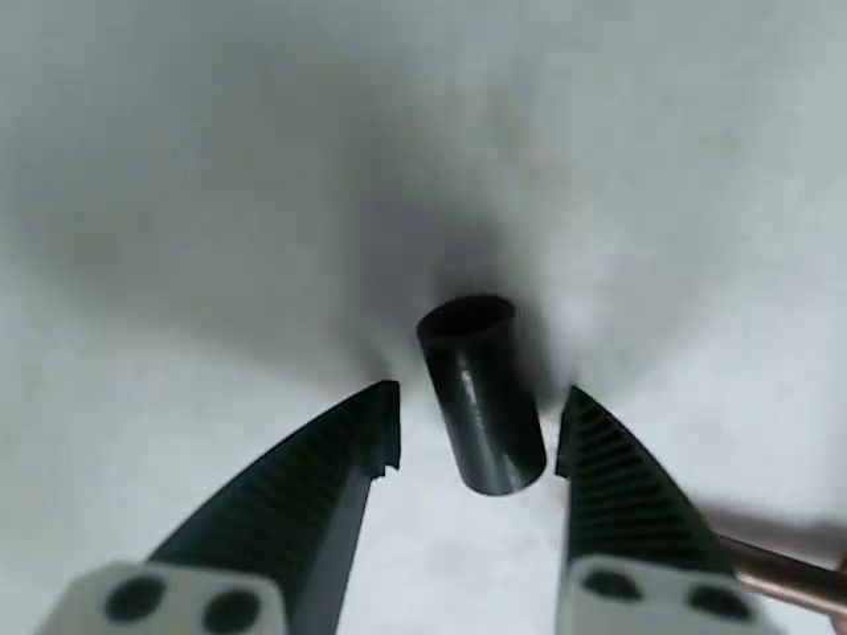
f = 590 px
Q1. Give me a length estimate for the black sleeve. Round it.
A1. Around 4 cm long.

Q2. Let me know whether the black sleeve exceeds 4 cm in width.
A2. No.

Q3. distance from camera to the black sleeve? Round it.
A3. Roughly 11 cm from the viewpoint.

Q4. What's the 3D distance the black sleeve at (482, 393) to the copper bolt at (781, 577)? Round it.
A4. About 8 cm apart.

